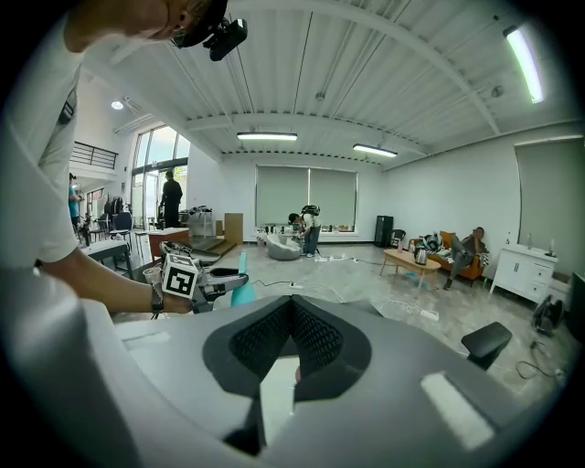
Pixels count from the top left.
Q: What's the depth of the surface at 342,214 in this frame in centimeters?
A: Somewhere near 459 centimeters.
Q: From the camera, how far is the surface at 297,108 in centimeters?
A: I'd estimate 195 centimeters.
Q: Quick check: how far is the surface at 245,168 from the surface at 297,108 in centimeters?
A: Somewhere around 266 centimeters.
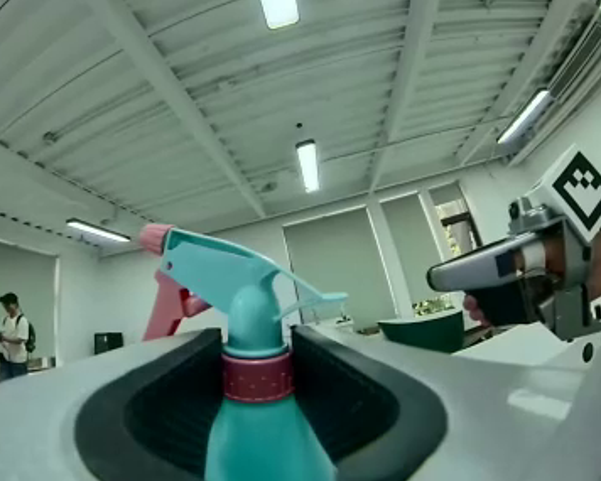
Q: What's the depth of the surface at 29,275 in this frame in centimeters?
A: Somewhere near 286 centimeters.
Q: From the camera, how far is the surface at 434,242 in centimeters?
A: I'd estimate 446 centimeters.
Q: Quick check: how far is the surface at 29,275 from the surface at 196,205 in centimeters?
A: Somewhere around 329 centimeters.
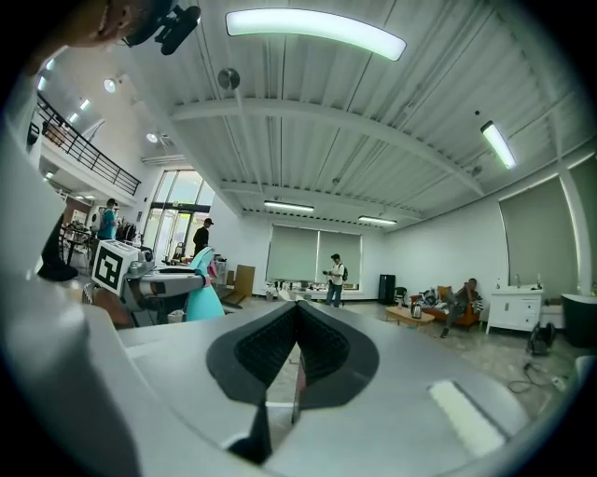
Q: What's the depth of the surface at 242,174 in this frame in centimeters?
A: Somewhere near 274 centimeters.
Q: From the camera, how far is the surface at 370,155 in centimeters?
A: I'd estimate 187 centimeters.
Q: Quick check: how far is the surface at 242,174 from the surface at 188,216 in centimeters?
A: Somewhere around 411 centimeters.
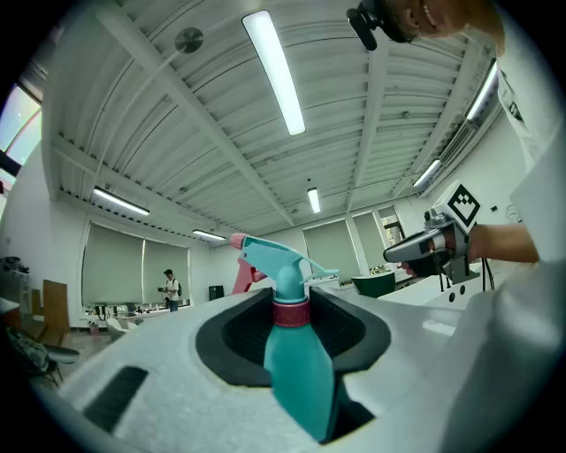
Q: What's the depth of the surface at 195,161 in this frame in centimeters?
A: Somewhere near 168 centimeters.
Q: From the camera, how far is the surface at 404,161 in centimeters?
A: I'd estimate 240 centimeters.
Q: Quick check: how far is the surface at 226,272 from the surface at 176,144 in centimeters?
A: Somewhere around 466 centimeters.
